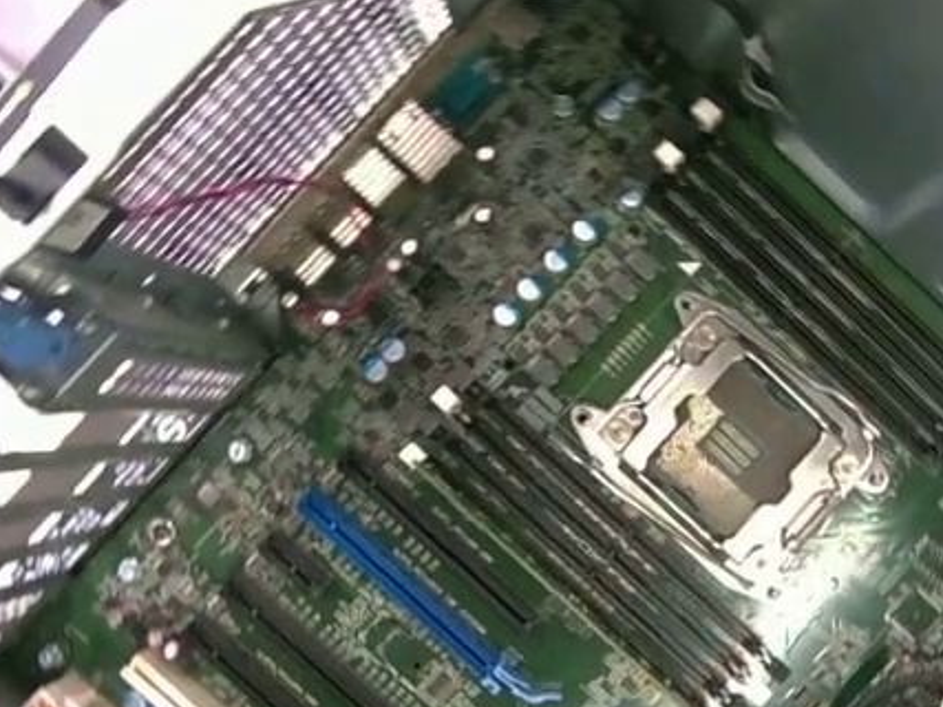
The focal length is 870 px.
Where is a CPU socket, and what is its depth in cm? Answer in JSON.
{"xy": [729, 447], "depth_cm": 31.6}
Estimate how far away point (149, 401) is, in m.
0.249
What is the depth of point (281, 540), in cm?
30.6
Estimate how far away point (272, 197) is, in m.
0.267
